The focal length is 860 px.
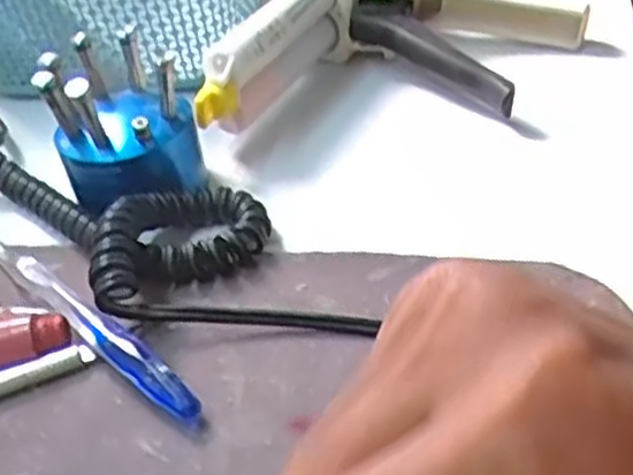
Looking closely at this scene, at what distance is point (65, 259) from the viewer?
359mm

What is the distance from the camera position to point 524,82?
47.5 centimetres

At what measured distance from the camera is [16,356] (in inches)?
11.91

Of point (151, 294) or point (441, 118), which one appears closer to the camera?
point (151, 294)

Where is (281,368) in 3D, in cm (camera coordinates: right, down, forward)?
(-1.2, 4.5, 29.5)

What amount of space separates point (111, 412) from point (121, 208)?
0.08 m

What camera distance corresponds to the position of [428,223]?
493 mm

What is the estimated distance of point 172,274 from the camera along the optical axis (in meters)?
0.34

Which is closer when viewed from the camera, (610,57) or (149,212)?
(149,212)

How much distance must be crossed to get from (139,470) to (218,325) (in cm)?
6.3

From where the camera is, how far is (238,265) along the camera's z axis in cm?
34.1

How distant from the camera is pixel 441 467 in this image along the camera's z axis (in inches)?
4.79

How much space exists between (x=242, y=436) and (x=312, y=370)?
0.115 ft

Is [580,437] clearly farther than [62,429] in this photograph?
No

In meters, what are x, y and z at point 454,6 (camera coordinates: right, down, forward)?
(0.074, -0.125, 0.464)

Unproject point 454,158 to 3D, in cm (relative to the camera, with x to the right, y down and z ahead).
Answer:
(7.2, -4.1, 44.8)

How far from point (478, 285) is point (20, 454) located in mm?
191

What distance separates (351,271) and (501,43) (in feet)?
0.65

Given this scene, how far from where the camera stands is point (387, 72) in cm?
44.6

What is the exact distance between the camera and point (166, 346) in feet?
1.02

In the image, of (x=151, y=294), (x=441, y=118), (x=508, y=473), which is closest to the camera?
(x=508, y=473)

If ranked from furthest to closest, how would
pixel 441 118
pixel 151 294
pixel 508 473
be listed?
pixel 441 118 → pixel 151 294 → pixel 508 473

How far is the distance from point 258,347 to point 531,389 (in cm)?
18.9
